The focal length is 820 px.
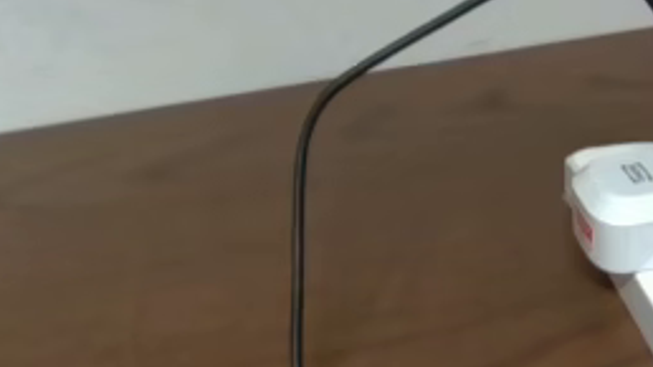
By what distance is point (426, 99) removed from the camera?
56.5 centimetres

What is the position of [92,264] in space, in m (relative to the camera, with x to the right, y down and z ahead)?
(-0.130, 0.045, 0.461)

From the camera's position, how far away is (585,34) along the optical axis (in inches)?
24.18

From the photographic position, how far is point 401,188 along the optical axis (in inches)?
18.57

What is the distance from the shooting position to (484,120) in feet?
1.720

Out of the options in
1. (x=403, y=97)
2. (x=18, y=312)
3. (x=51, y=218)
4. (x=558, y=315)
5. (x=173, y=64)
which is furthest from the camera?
(x=173, y=64)

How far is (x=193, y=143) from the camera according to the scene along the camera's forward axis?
22.57 inches

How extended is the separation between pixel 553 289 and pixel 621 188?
58mm

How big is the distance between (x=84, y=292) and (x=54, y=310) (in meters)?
0.018

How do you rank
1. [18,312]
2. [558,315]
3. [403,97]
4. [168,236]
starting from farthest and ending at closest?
[403,97] → [168,236] → [18,312] → [558,315]

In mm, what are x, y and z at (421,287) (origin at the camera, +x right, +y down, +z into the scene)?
(46, 50, 393)

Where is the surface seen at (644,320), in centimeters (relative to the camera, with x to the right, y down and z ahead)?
(13.1, 5.6, 33.3)

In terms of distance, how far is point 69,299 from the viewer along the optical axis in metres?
0.435

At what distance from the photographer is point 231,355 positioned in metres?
0.374

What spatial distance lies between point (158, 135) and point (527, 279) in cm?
31.0

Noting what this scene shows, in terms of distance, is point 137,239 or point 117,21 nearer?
point 137,239

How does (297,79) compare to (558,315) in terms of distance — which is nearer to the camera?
(558,315)

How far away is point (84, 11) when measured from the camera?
1.952 ft

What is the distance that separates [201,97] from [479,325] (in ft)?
1.114

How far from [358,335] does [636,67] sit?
30.7 cm

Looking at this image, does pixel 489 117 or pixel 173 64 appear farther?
pixel 173 64

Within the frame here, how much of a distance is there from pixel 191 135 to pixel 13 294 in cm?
17.9

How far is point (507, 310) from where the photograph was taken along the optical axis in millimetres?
368
